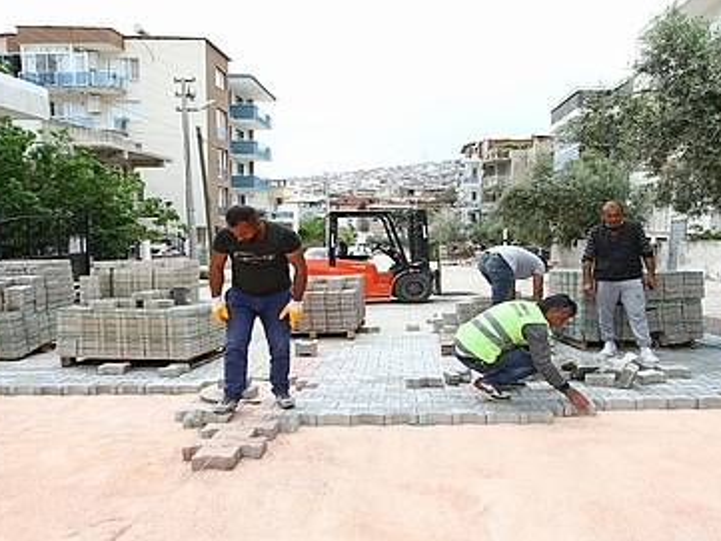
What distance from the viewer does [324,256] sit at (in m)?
13.2

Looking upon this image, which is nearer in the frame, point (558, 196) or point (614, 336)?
point (614, 336)

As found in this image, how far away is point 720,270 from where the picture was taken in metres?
16.7

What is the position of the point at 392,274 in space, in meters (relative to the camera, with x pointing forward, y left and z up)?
(13.82, -0.75, -0.09)

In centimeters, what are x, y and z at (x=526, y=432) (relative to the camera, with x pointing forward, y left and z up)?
(422, -117, -113)

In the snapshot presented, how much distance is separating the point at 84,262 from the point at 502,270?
12.4 meters

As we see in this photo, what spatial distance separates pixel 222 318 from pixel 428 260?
31.1ft

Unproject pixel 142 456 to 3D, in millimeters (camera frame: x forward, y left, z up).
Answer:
(4053, 1394, -1199)

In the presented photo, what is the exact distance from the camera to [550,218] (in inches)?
880

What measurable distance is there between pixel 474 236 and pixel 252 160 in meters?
17.0

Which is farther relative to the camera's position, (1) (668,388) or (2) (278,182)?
(2) (278,182)

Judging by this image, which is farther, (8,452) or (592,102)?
(592,102)

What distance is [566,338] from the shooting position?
7.10 m

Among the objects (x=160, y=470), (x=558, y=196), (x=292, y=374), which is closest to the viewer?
(x=160, y=470)

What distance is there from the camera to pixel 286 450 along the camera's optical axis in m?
4.06

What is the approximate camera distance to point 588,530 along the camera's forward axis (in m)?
2.85

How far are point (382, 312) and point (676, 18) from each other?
7116 millimetres

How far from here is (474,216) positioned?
6003 centimetres

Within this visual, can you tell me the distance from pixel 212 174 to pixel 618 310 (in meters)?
32.4

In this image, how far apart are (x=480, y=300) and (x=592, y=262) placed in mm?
1320

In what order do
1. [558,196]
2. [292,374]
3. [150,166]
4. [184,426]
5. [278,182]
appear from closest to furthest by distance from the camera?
[184,426] → [292,374] → [558,196] → [150,166] → [278,182]

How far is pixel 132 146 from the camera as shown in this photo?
27.9 metres

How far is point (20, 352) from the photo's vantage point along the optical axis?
7.10 metres
